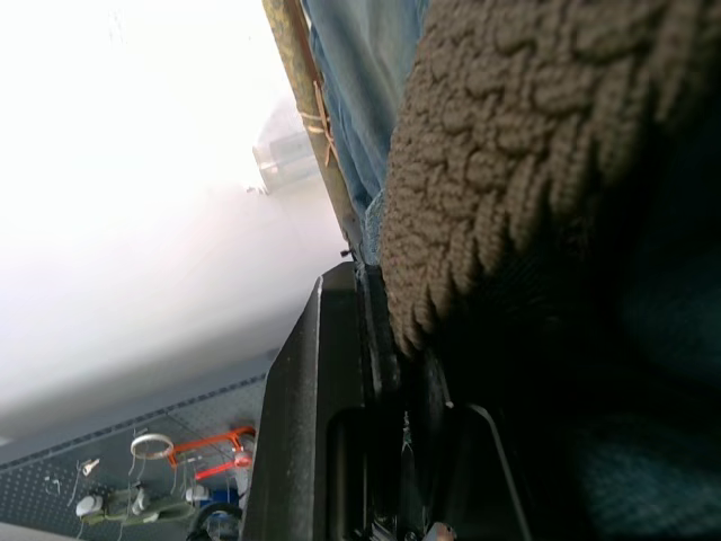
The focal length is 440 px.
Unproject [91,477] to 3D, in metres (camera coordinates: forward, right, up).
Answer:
(1.021, -0.624, -0.495)

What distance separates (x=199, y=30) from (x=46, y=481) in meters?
1.029

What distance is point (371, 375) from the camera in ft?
0.201

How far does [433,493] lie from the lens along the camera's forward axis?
0.206ft

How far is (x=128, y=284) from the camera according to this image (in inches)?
33.26

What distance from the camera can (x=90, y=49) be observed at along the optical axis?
1.812ft

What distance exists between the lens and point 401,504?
6.9 cm

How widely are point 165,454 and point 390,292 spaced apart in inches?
44.77

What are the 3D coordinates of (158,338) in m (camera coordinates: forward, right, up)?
(0.985, -0.450, -0.163)

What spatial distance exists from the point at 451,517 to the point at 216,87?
0.664 metres

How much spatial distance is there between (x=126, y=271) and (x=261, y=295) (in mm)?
267

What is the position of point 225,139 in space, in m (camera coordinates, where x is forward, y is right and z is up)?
(0.683, -0.206, 0.196)

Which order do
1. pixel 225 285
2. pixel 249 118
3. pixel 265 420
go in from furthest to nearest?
pixel 225 285 > pixel 249 118 > pixel 265 420

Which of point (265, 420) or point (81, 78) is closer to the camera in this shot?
point (265, 420)

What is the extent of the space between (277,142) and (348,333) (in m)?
0.684

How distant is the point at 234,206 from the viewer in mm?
779

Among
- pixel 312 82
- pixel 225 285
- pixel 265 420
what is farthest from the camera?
pixel 225 285

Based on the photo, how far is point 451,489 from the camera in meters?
0.062

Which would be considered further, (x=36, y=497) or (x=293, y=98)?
(x=36, y=497)

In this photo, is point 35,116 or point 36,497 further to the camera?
point 36,497

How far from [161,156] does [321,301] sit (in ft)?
2.291

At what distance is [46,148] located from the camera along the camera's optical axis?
62.6cm

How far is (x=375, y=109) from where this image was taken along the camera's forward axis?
0.229 meters
